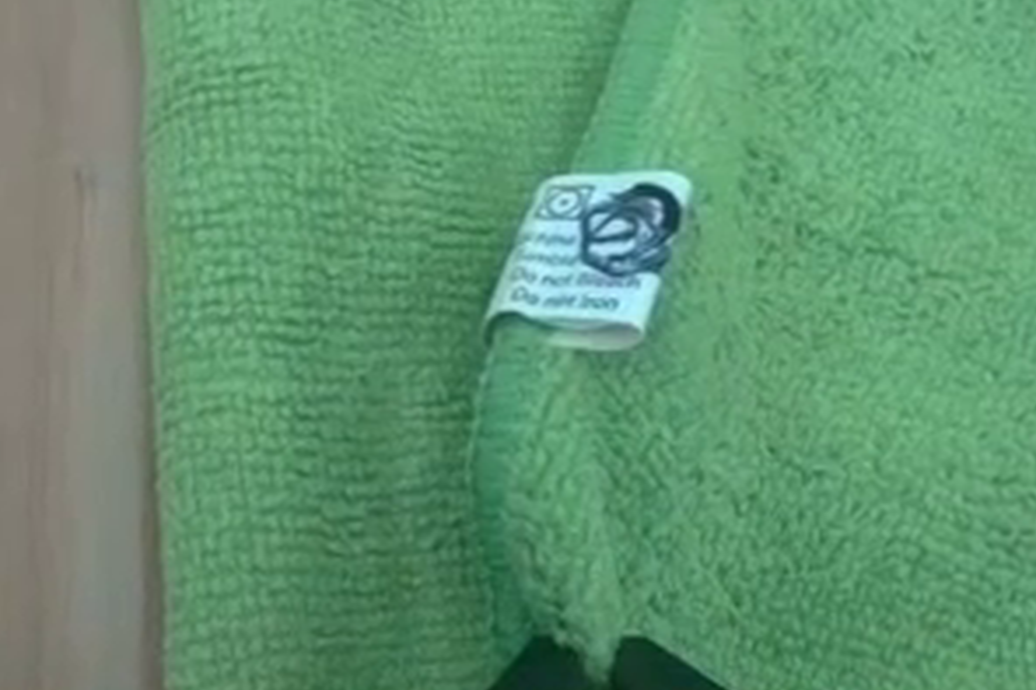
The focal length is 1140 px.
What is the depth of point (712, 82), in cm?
13.9
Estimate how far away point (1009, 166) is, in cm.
14.5
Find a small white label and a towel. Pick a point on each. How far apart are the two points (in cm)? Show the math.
Small white label: pixel (596, 243), depth ≈ 12.1 cm
Towel: pixel (971, 478), depth ≈ 13.1 cm
Difference in the image plane ≈ 5.1 cm
Depth difference = 13.1 - 12.1 = 1.0 cm
Straight-line distance = √(difference in the image plane² + depth difference²) = √(5.1² + 1.0²) = 5.2 cm
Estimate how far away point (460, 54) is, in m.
0.14
